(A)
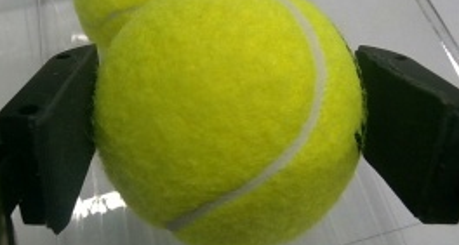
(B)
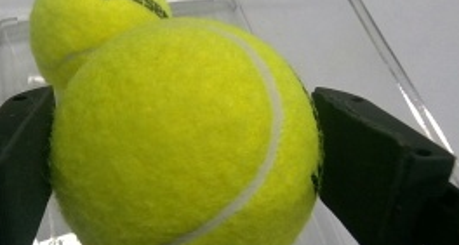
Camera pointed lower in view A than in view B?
yes
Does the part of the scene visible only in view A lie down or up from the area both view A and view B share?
down
